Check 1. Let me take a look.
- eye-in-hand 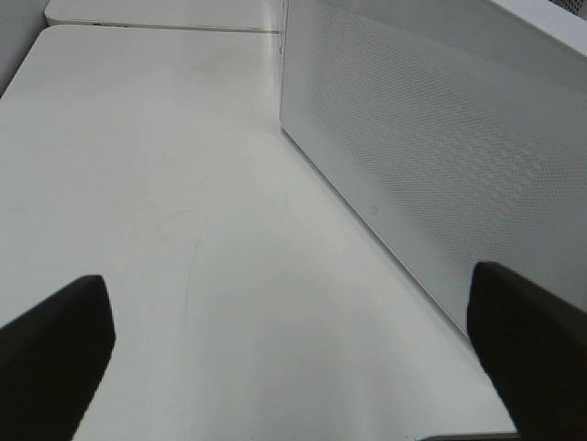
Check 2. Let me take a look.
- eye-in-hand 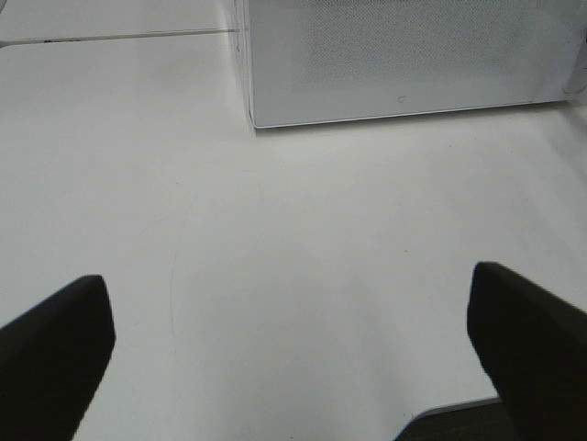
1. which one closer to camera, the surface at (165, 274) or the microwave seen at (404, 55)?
Pretty sure it's the surface at (165, 274).
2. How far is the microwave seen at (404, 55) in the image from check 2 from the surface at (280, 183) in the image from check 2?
Around 18.9cm.
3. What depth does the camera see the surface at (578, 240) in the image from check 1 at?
Maybe 26.1cm.
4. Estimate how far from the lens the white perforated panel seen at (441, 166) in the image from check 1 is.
It's 33.5cm away.
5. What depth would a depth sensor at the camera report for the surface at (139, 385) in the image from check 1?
I'd estimate 34.9cm.
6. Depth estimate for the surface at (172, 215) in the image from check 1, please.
45.7cm or so.
